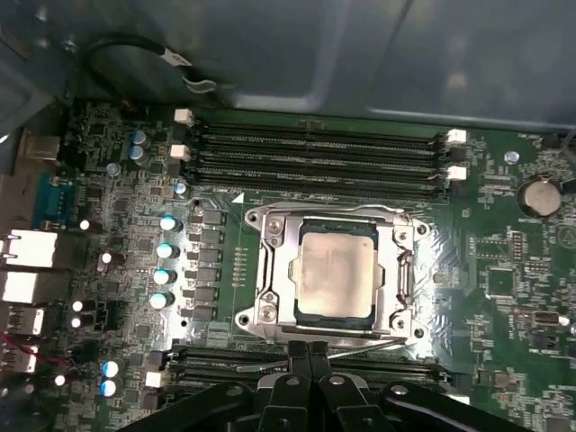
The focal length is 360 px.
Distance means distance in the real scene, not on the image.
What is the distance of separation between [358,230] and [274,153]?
6.4 cm

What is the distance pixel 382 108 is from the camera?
7.85 inches

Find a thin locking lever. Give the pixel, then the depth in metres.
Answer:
(361, 350), 0.187 metres

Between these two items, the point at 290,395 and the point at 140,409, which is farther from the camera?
the point at 140,409

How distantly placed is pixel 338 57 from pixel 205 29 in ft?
0.191

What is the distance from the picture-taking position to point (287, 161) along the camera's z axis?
0.200 meters

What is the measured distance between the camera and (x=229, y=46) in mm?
158

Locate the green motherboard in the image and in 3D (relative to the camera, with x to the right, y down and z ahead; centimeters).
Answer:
[504, 261], at (12.2, 2.3, 19.7)

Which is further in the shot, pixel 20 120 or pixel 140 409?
pixel 140 409

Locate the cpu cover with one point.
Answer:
(405,271)

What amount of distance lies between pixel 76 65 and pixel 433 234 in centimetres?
20.1

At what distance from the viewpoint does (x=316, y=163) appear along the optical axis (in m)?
0.201

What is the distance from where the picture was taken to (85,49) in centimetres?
15.4

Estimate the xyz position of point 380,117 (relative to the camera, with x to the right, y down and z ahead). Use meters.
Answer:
(0.054, -0.059, 0.206)

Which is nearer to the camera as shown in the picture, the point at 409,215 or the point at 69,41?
the point at 69,41

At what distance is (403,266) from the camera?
19.0cm

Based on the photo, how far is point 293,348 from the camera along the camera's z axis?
15.1cm

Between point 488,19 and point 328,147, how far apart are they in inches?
3.73

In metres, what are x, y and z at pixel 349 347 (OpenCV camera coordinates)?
(0.034, 0.067, 0.188)

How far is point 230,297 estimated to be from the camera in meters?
0.192
